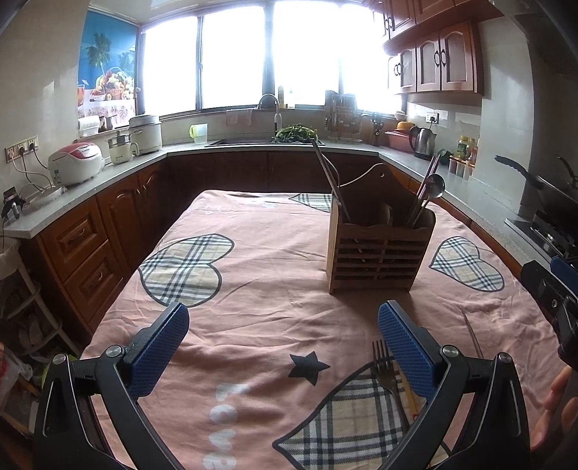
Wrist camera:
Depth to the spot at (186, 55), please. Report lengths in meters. Approximately 1.60 m
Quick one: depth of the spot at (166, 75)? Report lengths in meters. Approximately 1.69 m
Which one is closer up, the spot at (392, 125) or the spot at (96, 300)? The spot at (96, 300)
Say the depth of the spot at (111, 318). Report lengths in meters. Approximately 0.25 m
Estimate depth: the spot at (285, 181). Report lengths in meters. Approximately 1.49 m
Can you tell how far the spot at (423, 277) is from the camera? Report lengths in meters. Approximately 0.37 m
